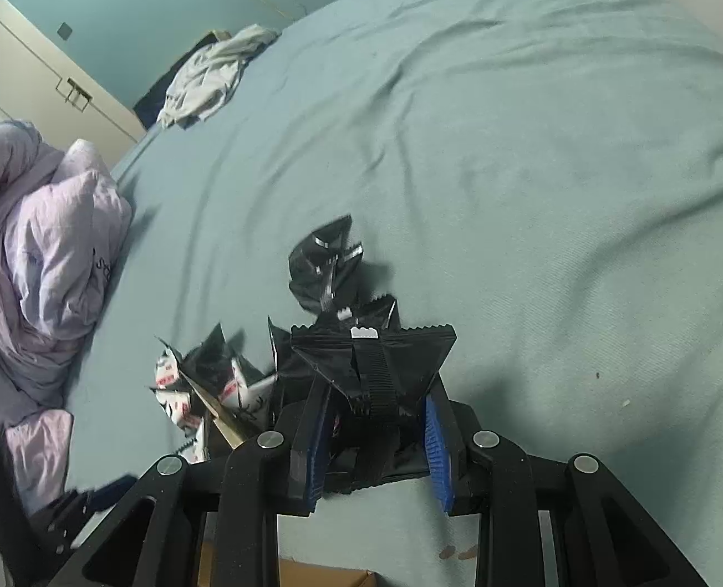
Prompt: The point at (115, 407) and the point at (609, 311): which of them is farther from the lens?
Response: point at (115, 407)

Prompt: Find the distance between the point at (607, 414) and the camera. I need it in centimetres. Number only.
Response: 13.5

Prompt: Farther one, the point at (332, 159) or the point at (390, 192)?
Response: point at (332, 159)

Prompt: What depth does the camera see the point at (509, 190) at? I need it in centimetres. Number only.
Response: 20.7

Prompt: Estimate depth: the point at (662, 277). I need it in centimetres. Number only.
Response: 13.9

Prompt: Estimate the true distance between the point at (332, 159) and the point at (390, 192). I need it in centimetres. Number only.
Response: 8.2

